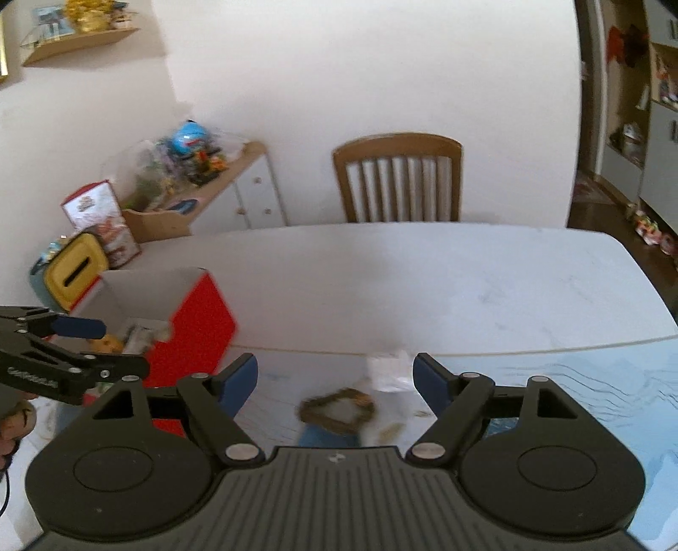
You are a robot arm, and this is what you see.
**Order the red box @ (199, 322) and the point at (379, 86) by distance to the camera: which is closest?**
Closer: the red box @ (199, 322)

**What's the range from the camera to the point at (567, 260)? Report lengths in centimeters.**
It's 42.2 cm away.

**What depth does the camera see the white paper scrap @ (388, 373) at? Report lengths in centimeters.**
Somewhere near 33.5 cm.

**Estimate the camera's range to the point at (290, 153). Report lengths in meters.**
About 1.187 m from the camera.

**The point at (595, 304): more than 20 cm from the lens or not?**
yes

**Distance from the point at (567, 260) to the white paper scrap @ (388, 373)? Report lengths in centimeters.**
~36.2 cm

